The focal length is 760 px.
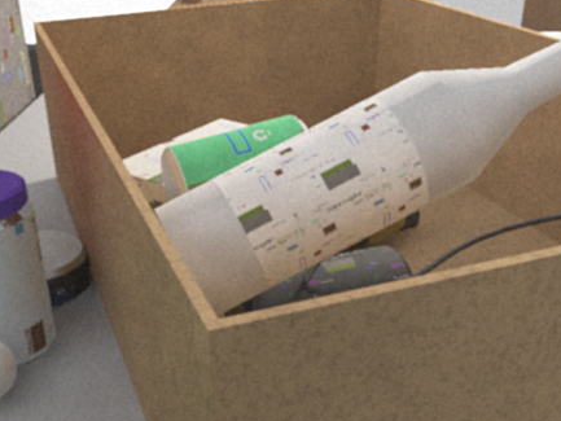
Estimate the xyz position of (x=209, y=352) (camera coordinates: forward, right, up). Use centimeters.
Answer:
(27.0, -2.6, -5.1)

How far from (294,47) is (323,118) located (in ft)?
0.320

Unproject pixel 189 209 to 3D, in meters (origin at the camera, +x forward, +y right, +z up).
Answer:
(0.441, -0.053, 0.001)

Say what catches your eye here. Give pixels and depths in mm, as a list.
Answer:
- bottle (364,169): 444 mm

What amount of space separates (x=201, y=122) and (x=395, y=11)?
251 mm

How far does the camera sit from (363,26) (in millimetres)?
909

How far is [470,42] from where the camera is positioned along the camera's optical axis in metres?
0.758

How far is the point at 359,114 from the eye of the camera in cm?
46.1

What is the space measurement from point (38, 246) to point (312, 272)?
0.188m

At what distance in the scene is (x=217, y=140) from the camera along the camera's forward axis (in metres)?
0.572

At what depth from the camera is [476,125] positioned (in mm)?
456

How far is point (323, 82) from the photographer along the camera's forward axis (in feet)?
3.009

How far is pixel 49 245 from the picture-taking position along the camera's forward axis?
615 mm

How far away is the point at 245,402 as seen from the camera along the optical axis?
0.935ft
